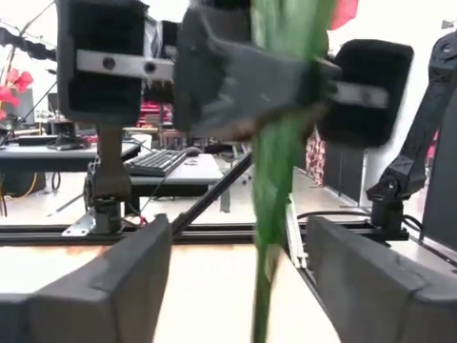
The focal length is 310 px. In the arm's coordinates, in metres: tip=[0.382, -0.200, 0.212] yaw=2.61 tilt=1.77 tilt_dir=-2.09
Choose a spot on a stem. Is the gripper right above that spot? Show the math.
Stem: at (271, 191)
Where the gripper would land: (240, 228)
Gap right in the picture ≈ 0.010 m
Gap up in the picture ≈ 0.000 m
Picture right, in the arm's axes = (cos(yaw), sin(yaw)) = (cos(2.61), sin(2.61)) = (-0.862, 0.507)
Picture up, in the arm's axes = (-sin(yaw), cos(yaw)) = (-0.507, -0.862)
Move = gap right × picture right + gap up × picture up = 0.010 × (-0.862, 0.507) + 0.000 × (-0.507, -0.862) = (-0.009, 0.005) m
New position = tip + move = (0.382, -0.200) + (-0.009, 0.005) = (0.373, -0.195) m
Distance to move = √((-0.009)² + 0.005²) = 0.010 m
Lined up (within 0.02 m)? 0.010 < 0.02, so yes
